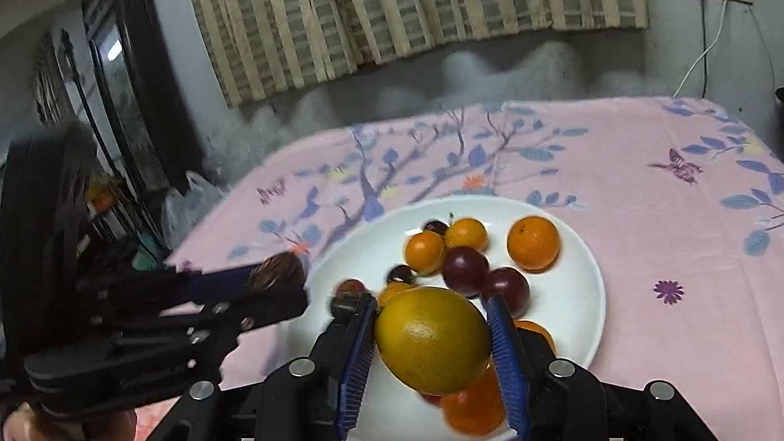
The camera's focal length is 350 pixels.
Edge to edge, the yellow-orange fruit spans 3.7 cm.
